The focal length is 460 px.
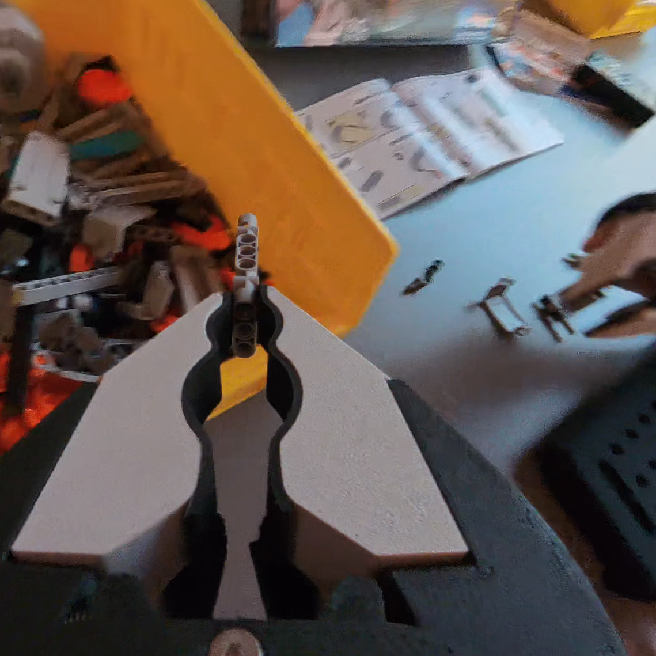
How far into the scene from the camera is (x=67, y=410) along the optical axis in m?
0.080

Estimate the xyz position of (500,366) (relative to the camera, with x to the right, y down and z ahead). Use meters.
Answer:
(0.122, 0.030, 0.379)

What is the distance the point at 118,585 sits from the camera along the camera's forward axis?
0.055 m

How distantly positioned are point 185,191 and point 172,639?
10.58 inches

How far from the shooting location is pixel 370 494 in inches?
2.91

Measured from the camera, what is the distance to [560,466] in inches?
13.37

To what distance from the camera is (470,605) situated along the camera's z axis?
0.203 ft

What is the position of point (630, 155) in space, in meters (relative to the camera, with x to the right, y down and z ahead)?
(0.341, -0.201, 0.624)

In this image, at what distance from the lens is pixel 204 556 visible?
0.739 feet

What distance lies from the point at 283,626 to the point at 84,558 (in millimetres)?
29

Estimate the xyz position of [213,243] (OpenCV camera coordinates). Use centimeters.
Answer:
(-7.4, -5.1, 27.7)

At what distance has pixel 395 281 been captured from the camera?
0.374 m

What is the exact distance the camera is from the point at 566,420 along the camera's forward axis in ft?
1.247

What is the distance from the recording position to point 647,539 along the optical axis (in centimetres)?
33.4
